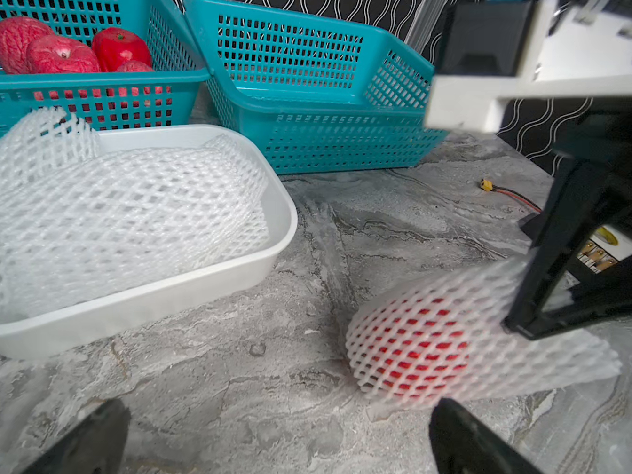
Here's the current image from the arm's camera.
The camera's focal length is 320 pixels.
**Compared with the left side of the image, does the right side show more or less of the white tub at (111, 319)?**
less

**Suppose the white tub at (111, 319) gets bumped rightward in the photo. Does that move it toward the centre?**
yes

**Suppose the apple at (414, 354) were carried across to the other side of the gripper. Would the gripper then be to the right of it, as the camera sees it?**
yes

